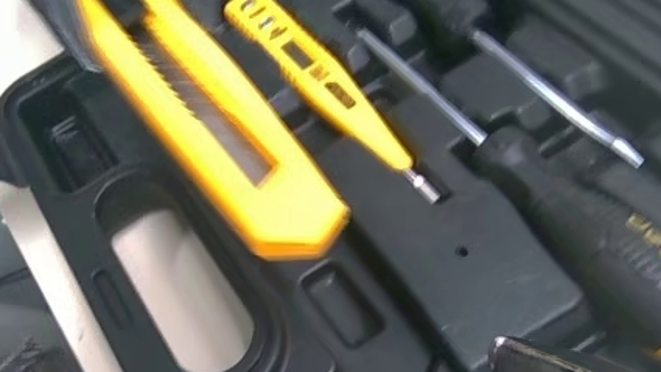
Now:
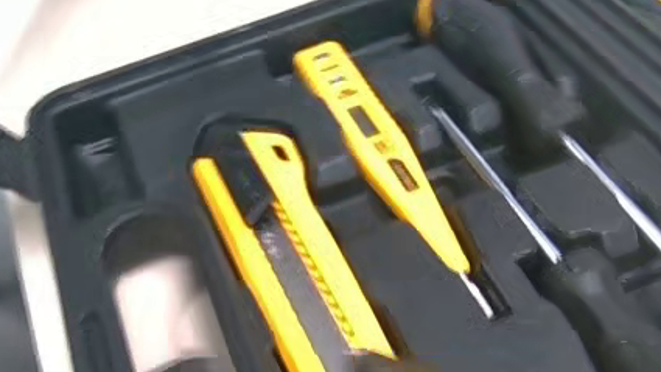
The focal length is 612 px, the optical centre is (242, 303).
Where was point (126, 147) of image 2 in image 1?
[90, 121]
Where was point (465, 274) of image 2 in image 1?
[410, 169]
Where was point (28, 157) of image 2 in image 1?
[7, 149]
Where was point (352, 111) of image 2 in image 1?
[285, 47]
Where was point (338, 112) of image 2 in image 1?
[273, 51]
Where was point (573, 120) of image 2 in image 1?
[478, 16]
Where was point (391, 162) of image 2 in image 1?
[328, 86]
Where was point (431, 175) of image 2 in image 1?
[366, 90]
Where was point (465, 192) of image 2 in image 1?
[398, 99]
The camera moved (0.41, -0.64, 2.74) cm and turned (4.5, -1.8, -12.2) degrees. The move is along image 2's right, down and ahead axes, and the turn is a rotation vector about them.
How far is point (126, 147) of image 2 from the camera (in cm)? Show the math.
In image 1: (90, 121)
Lens distortion: small
With the camera's turn undone = (90, 121) rotated by (-4.5, 1.8, 12.2) degrees = (149, 148)
Disparity in x = 149 - 126 = 23 px
Pixels from centre = 149 - 242 = -93 px
Depth = (focal length × move right - pixels from centre × move ahead) / disparity = (612 × 0.41 - (-93) × 2.74) / 23 = (250.92 - (-254.82)) / 23 = 505.74 / 23 = 22.0 cm
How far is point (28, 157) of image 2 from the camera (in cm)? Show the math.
In image 1: (7, 149)
Lens distortion: small
With the camera's turn undone = (7, 149) rotated by (-4.5, 1.8, 12.2) degrees = (64, 158)
Disparity in x = 64 - 28 = 36 px
Pixels from centre = 64 - 242 = -178 px
Depth = (focal length × move right - pixels from centre × move ahead) / disparity = (612 × 0.41 - (-178) × 2.74) / 36 = (250.92 - (-487.72)) / 36 = 738.64 / 36 = 20.5 cm
